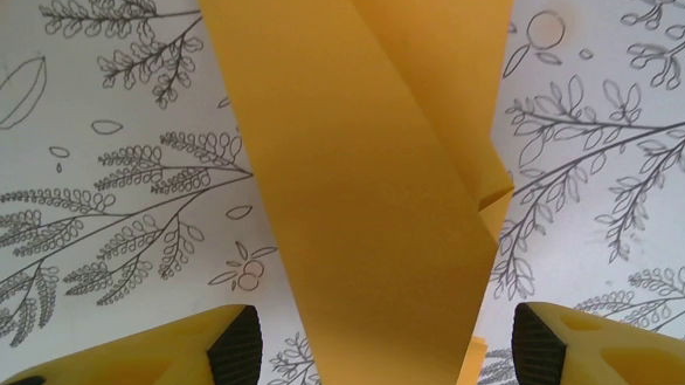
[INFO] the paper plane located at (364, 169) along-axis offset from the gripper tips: 0.6 in
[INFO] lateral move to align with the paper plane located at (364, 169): left by 0.2 in
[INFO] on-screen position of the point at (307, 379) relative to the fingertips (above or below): below
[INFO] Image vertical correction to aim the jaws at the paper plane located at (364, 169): up
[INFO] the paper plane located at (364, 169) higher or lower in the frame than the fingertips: higher
